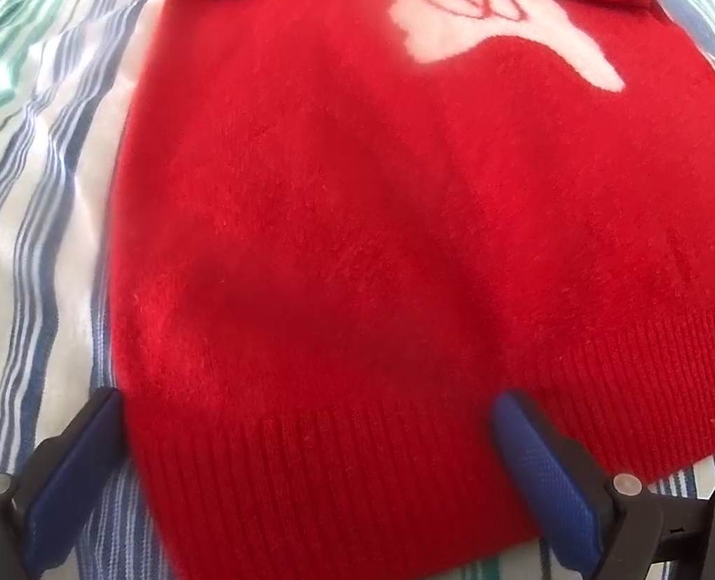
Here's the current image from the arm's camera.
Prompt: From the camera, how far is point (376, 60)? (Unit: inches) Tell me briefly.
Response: In camera coordinates, point (376, 60) has a depth of 6.2 in.

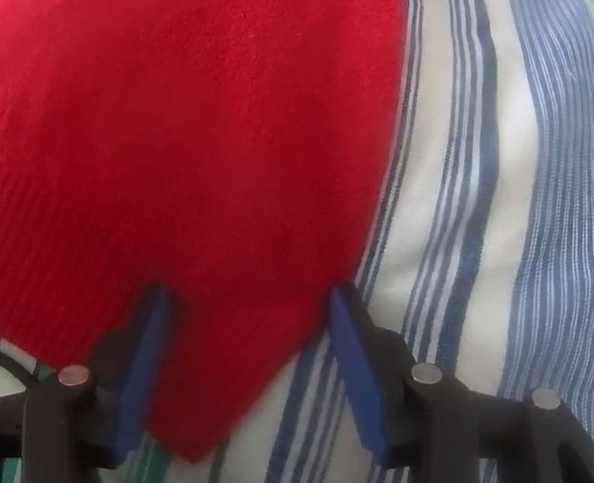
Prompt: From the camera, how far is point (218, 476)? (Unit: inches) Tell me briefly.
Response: In camera coordinates, point (218, 476) has a depth of 3.7 in.

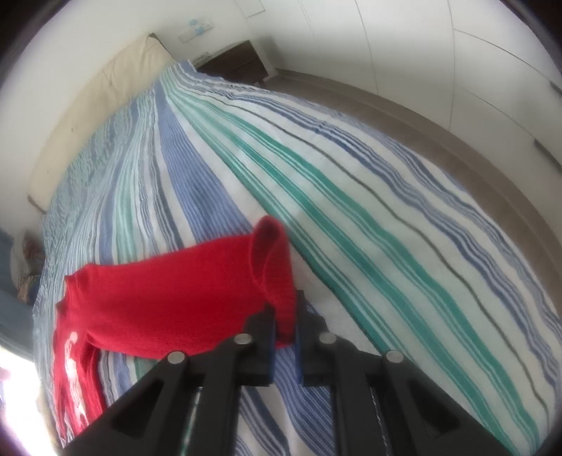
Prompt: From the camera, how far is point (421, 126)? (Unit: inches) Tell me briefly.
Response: In camera coordinates, point (421, 126) has a depth of 25.8 in.

